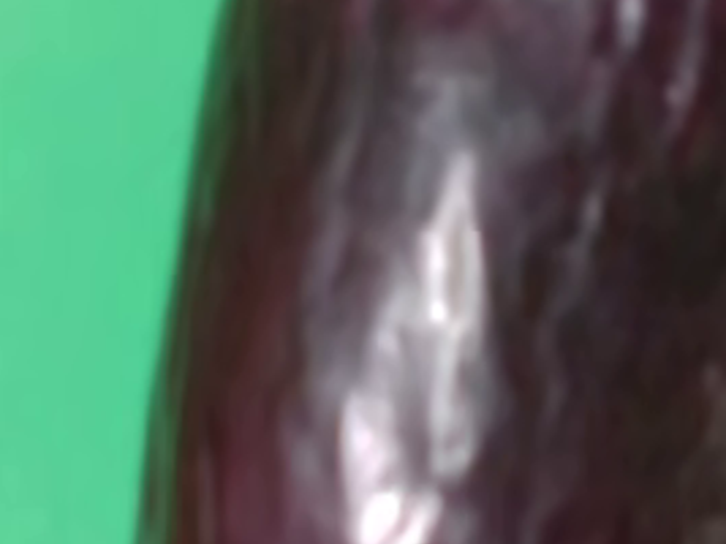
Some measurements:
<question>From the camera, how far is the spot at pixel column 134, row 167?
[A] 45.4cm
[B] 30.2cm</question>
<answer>[B] 30.2cm</answer>
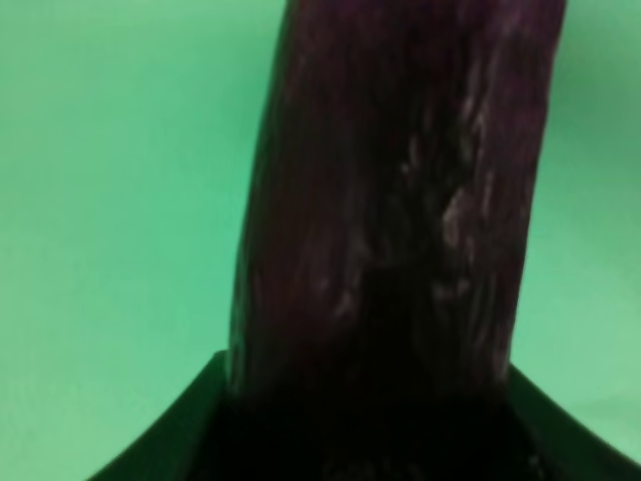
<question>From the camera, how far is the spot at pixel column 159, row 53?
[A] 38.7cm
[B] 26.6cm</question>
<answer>[B] 26.6cm</answer>
